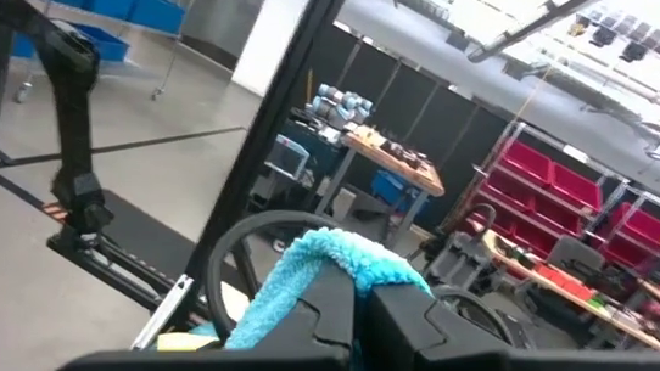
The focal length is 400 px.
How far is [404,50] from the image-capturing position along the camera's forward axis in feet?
14.49

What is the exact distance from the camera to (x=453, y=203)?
4260 mm

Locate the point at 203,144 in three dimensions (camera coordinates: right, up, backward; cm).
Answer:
(-119.1, 38.9, -371.2)

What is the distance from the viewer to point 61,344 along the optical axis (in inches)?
53.46

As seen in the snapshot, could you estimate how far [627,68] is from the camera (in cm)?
390.9

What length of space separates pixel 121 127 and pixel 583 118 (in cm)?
436.5

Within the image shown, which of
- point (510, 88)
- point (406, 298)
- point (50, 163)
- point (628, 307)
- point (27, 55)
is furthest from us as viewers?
point (510, 88)

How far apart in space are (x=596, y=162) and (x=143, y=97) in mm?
4556

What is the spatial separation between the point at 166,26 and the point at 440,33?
9.138 ft

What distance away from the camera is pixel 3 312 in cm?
135.8

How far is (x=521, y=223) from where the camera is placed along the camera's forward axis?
3.93 m

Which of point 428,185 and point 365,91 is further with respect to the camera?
point 365,91

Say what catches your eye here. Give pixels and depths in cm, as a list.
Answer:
- teal towel (331, 257): 9.5 cm

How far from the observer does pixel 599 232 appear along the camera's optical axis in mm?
4020

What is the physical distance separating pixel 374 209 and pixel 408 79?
64.24 inches

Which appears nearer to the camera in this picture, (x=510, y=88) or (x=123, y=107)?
(x=123, y=107)

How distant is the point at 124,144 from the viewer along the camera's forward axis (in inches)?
113.54

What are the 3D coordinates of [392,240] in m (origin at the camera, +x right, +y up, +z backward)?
(0.451, -0.398, -2.875)
